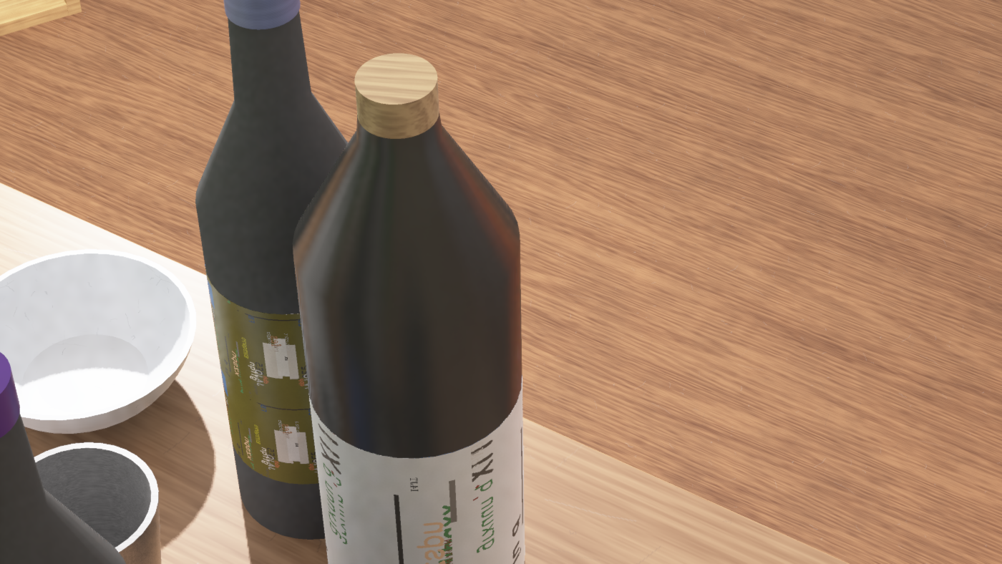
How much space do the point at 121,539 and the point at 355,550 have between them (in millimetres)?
121

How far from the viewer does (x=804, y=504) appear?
2114 millimetres

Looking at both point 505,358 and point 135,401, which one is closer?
point 505,358

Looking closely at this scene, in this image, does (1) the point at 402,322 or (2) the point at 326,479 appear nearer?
(1) the point at 402,322

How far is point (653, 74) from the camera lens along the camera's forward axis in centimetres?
261.9

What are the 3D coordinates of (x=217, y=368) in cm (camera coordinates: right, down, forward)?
(-14.6, 4.5, 110.2)

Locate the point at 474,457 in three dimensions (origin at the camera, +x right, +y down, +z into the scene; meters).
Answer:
(-0.010, 0.071, 0.858)

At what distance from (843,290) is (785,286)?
0.207 feet

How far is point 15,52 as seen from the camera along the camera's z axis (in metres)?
2.672

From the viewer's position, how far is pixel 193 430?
3.512 ft

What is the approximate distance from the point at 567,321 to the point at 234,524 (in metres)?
1.299

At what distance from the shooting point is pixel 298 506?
1002mm

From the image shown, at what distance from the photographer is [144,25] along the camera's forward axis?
106.66 inches

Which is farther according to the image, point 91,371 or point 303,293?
point 91,371

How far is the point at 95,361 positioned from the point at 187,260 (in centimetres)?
129.6

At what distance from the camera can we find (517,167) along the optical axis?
249.5cm

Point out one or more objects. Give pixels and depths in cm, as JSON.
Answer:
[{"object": "bowl", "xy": [92, 337], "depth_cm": 111.4}]

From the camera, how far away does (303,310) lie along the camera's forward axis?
2.713 ft
